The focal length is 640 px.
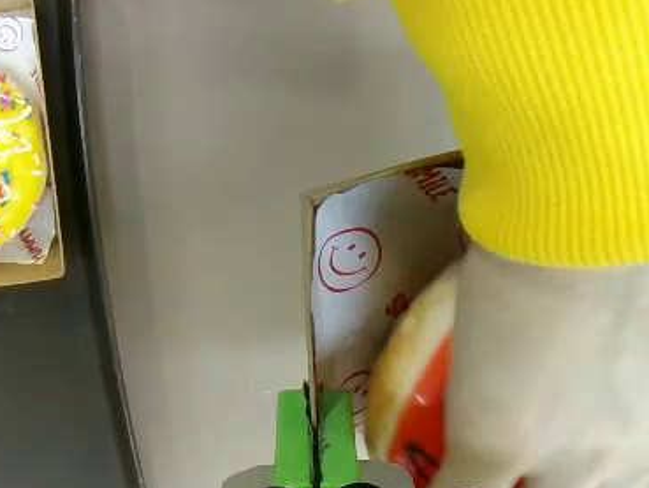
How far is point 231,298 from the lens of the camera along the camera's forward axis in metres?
0.347

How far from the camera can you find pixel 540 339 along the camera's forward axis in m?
0.140

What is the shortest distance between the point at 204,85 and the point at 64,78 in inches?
2.84

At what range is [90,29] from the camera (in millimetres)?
296

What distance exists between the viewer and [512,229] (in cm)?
13.0

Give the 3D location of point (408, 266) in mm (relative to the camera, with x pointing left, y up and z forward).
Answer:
(-21, -6, 161)

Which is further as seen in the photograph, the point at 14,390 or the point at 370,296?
the point at 14,390

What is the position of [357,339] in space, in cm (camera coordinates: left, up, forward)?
(-0.9, -2.4, 16.1)

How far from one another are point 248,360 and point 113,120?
153 millimetres

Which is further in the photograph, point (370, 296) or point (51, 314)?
point (51, 314)

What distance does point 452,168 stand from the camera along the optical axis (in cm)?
15.4

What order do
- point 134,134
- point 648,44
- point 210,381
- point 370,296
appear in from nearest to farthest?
point 648,44 < point 370,296 < point 134,134 < point 210,381

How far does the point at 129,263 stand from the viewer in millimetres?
334

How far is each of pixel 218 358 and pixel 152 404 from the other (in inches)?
2.03

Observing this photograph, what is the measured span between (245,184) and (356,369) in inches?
7.26

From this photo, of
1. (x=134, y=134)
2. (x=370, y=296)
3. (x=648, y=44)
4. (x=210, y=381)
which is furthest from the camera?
(x=210, y=381)

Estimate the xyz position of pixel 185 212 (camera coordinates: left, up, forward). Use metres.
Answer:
(0.073, 0.017, 0.330)

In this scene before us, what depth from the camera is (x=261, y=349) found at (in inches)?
14.09

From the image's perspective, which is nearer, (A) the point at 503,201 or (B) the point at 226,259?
(A) the point at 503,201

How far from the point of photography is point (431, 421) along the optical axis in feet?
0.534

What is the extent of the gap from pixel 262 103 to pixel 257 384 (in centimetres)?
16.1

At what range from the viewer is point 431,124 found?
13.07 inches

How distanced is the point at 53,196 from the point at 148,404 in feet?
0.460
